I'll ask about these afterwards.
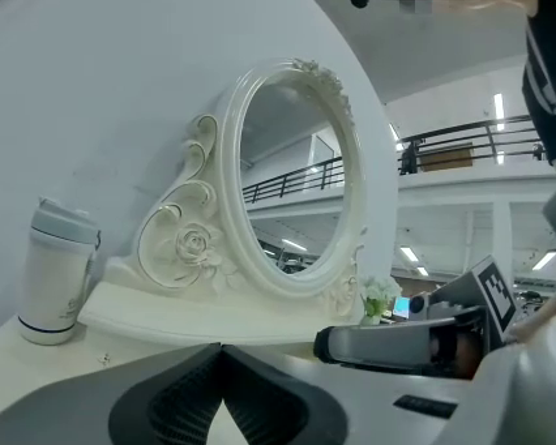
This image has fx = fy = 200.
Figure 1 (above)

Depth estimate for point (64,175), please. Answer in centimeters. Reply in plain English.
From where the picture was taken, point (64,175) is about 19.8 cm away.

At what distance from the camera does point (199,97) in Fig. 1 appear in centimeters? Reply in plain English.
The camera sees point (199,97) in Fig. 1 at a depth of 37.5 cm.

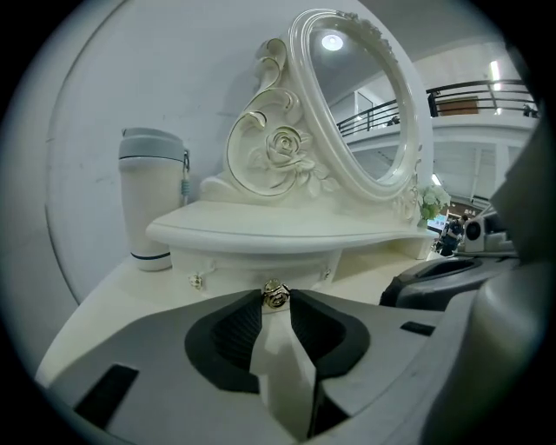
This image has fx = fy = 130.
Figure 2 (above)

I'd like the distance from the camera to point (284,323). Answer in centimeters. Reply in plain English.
Point (284,323) lies at roughly 12.1 cm from the camera.

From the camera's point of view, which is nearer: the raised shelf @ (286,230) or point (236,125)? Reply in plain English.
Of the raised shelf @ (286,230) and point (236,125), the camera is closer to the raised shelf @ (286,230).

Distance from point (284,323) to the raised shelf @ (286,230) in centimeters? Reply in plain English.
Going straight from the raised shelf @ (286,230) to point (284,323) covers 10.6 cm.

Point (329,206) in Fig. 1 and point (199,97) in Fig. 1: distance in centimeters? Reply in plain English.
The vector from point (329,206) in Fig. 1 to point (199,97) in Fig. 1 has a length of 50.2 cm.

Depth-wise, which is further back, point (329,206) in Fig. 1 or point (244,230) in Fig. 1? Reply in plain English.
Comparing point (329,206) in Fig. 1 with point (244,230) in Fig. 1, the object at greater depth is point (329,206) in Fig. 1.

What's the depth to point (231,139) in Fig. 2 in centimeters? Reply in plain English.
Point (231,139) in Fig. 2 sits 16.5 cm from the camera.

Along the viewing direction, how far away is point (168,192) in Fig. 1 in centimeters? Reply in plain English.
From where the picture was taken, point (168,192) in Fig. 1 is about 28.1 cm away.

